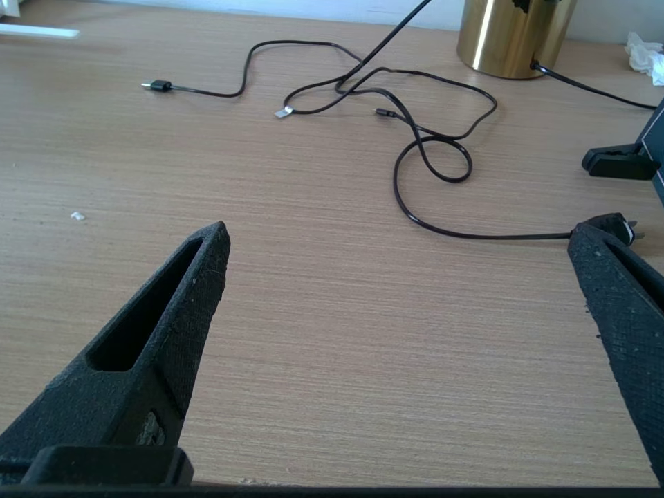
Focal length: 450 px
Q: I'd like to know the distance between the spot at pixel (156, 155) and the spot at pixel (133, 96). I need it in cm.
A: Close to 10.7cm.
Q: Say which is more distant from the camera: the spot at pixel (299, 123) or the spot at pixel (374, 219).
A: The spot at pixel (299, 123).
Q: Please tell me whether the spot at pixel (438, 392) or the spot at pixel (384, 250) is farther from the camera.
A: the spot at pixel (384, 250)
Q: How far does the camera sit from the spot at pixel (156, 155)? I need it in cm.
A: Depth: 42.1cm.
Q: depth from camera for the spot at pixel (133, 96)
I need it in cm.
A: Maybe 48.2cm.
